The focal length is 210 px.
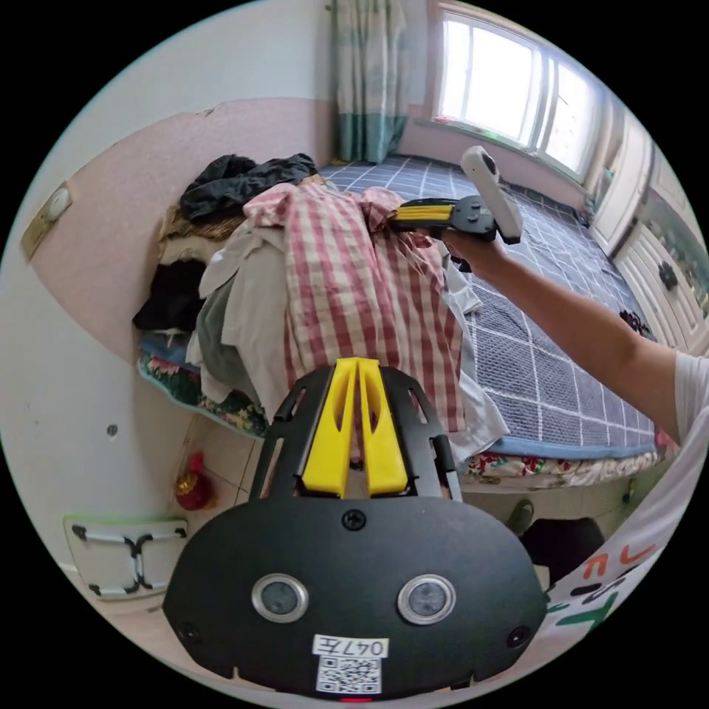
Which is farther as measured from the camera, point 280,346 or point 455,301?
point 455,301

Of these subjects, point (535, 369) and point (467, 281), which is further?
point (467, 281)

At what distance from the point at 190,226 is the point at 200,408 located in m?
0.45

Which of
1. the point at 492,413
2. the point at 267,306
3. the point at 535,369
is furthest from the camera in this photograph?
the point at 535,369

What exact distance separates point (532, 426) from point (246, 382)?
549 mm

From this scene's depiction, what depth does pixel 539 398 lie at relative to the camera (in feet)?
1.19

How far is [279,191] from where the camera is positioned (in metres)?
0.27

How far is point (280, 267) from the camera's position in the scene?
0.22 metres

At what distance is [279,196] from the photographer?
258 mm

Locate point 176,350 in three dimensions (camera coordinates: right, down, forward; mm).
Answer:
(-407, -22, 363)

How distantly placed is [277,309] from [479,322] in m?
0.46

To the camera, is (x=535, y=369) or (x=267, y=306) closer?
(x=267, y=306)

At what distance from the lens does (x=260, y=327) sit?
0.23 meters

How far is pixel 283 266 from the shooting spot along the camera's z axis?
0.717 feet

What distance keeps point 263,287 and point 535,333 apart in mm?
647

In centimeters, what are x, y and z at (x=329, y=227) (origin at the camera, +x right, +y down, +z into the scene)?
(-3.3, -16.5, 22.6)

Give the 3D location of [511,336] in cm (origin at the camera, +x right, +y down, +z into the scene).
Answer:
(39.3, -6.0, 43.9)

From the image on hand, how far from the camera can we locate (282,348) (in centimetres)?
22.6

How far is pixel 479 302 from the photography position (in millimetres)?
458

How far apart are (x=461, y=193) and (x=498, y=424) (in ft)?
4.20

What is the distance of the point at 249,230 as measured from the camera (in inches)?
9.14

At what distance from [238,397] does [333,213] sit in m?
0.34

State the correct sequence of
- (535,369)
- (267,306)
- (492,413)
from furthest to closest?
(535,369) → (492,413) → (267,306)
